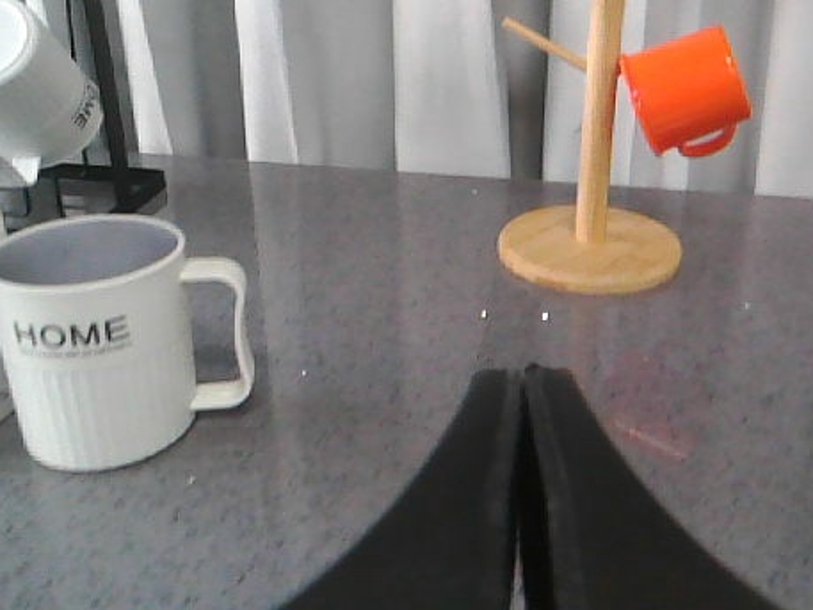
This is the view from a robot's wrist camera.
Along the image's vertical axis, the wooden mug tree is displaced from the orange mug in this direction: down.
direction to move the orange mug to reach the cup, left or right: left
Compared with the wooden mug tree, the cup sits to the left in the photo.
